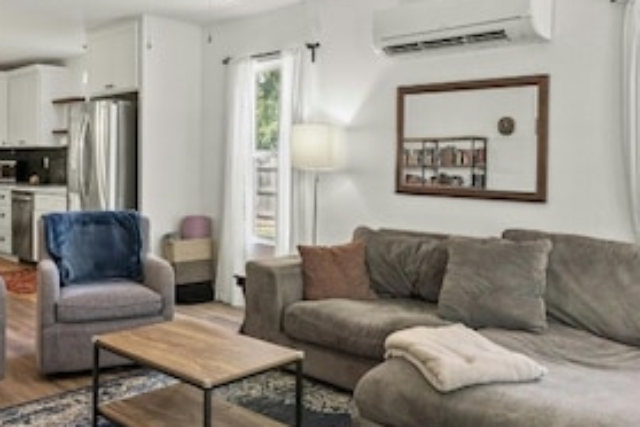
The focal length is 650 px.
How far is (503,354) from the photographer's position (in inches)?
98.3

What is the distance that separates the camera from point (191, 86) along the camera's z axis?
5.73 meters

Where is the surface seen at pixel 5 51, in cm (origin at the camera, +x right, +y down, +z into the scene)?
(-364, -188, 724)

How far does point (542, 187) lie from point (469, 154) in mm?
512

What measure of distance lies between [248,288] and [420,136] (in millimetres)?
1489

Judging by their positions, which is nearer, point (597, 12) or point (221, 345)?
point (221, 345)

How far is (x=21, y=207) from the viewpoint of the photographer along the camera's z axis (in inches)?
298

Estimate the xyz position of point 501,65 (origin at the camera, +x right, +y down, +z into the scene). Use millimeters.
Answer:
(1079, -897, 3867)

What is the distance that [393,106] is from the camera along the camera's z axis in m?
4.44

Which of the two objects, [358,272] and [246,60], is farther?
[246,60]

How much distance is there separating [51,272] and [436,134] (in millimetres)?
2496

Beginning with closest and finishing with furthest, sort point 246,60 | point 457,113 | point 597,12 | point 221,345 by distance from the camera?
1. point 221,345
2. point 597,12
3. point 457,113
4. point 246,60

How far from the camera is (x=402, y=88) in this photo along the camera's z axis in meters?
4.35

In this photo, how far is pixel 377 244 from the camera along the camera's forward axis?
13.4 feet

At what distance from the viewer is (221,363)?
2.66m

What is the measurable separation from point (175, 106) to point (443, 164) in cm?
260

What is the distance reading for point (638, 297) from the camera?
10.1ft

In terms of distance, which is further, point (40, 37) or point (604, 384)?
point (40, 37)

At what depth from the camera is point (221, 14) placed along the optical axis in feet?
17.6

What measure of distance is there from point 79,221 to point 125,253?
0.36 metres

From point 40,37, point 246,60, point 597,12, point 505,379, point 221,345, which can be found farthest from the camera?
point 40,37

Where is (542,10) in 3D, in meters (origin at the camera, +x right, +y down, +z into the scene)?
(1.23, -1.13, 3.56)

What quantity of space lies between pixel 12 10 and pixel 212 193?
227 centimetres
